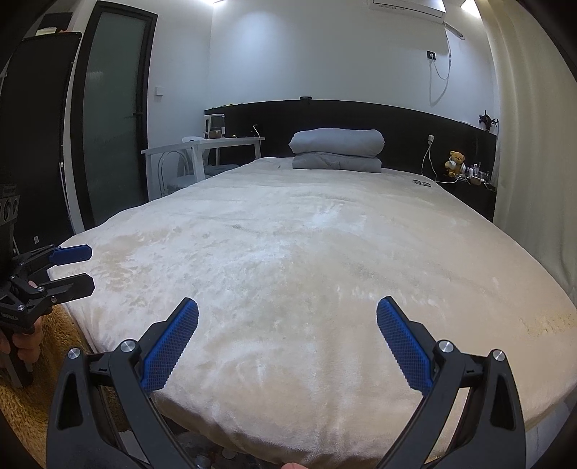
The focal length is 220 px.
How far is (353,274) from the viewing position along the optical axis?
356mm

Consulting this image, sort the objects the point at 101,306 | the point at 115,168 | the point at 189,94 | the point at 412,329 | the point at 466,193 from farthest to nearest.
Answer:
1. the point at 189,94
2. the point at 466,193
3. the point at 115,168
4. the point at 101,306
5. the point at 412,329

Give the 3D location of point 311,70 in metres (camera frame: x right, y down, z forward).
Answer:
(0.245, -1.568, 1.616)

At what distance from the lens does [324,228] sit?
482mm

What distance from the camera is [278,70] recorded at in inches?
66.47

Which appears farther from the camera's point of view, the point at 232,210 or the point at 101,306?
the point at 232,210

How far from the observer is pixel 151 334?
2.96 inches

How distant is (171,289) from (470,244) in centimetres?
71.2

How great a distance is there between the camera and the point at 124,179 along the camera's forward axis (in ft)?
4.249

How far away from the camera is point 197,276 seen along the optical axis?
349 mm

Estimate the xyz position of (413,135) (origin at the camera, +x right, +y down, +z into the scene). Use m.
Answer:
(1.114, -0.910, 1.545)

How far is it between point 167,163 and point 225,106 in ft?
2.913

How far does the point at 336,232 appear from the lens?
47.4 cm

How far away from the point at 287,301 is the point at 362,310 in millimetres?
106

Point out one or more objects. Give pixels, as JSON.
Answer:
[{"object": "dark door", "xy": [108, 126]}]

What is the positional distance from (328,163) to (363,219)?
996 mm

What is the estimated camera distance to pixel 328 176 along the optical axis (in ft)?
3.936
